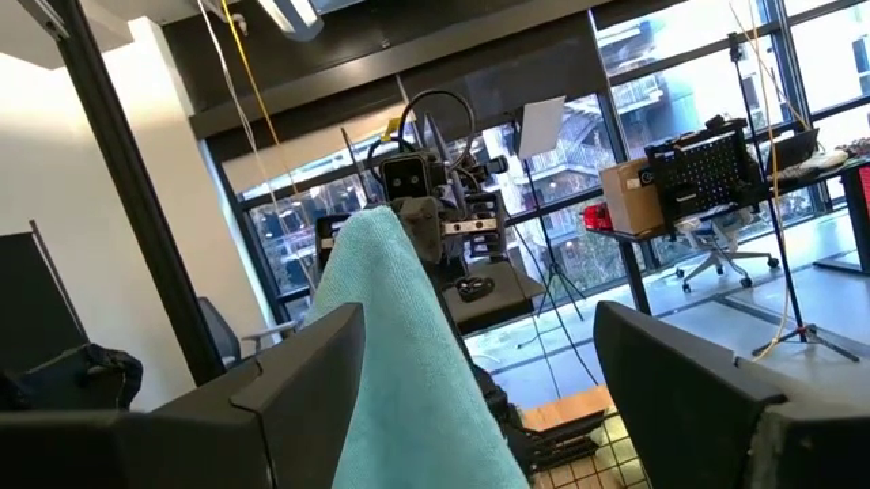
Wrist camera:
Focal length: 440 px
How far does the teal towel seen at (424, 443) sit to either side of the jaws?
Options: left 22 mm | right 22 mm
-> left 22 mm
Is the teal towel still farther away than 200 mm along the line the tool tip is pointing?
Options: Yes | No
-> No
In the camera on the hand, the teal towel is how much up or down from the gripper center line?
Options: up 144 mm | down 144 mm
-> down 144 mm
